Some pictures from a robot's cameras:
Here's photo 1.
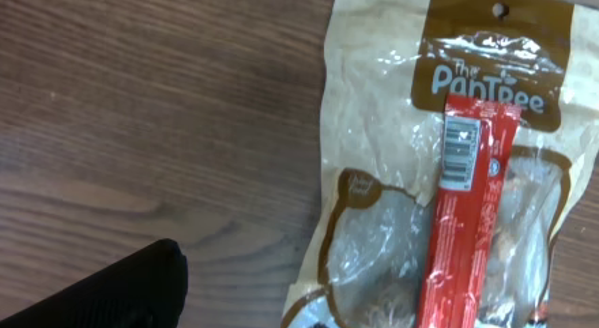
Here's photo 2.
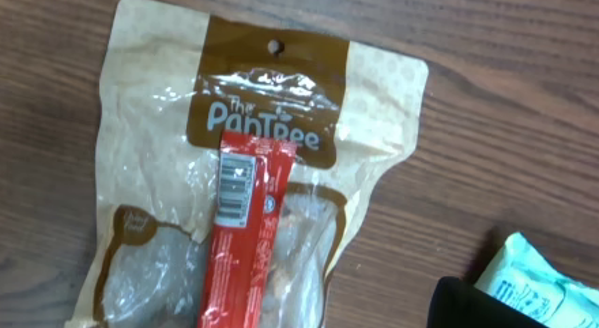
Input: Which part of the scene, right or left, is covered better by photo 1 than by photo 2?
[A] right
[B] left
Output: B
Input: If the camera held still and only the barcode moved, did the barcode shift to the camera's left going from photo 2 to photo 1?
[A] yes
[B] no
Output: B
